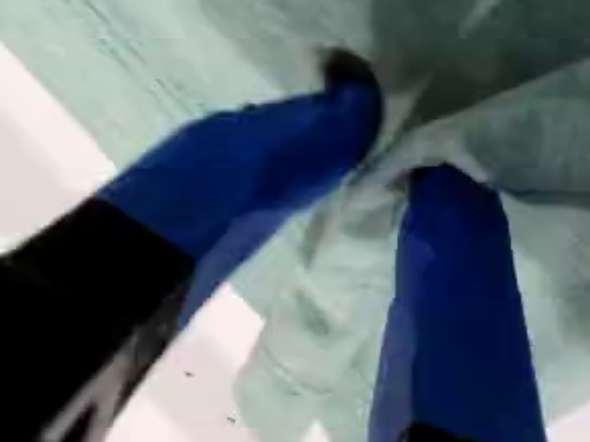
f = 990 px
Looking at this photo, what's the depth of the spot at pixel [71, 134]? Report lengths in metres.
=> 0.222 metres
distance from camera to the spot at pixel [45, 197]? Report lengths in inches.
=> 9.6 inches
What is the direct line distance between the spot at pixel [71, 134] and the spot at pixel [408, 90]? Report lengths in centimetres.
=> 8.7 centimetres
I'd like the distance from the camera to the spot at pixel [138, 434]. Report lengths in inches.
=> 11.4 inches
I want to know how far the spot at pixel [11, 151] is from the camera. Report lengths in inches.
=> 9.4 inches
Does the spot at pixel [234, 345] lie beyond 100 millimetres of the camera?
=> Yes
